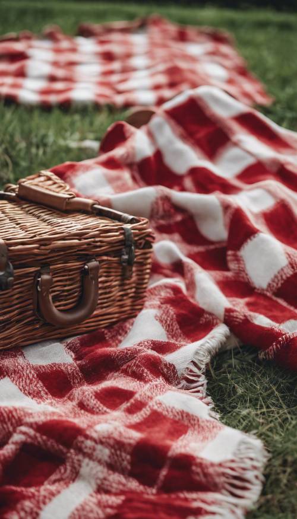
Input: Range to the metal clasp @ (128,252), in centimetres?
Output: 132.3 cm
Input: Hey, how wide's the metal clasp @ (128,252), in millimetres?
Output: 19 mm
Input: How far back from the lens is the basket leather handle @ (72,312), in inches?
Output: 50.1 in
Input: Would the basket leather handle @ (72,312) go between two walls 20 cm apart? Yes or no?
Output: yes
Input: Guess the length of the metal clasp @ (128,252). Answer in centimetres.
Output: 7.5 cm
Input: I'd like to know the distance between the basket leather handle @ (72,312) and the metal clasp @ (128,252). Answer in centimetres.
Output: 12.9 cm
